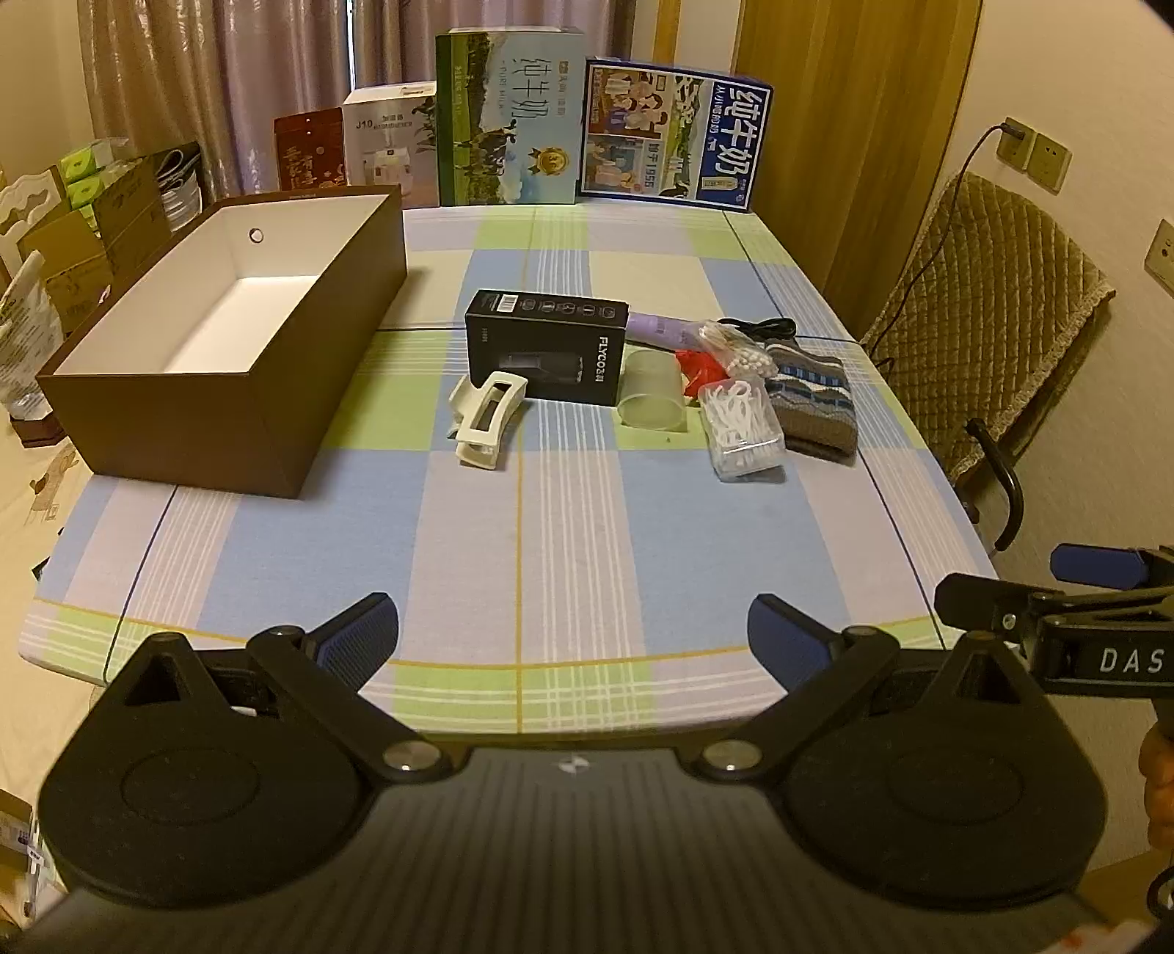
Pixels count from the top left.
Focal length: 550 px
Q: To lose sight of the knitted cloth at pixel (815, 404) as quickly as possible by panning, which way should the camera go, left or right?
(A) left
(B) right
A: (A)
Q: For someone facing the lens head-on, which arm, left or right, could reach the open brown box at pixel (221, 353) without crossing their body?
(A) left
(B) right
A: (B)
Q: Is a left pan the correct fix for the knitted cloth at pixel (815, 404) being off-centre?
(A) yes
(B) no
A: (B)
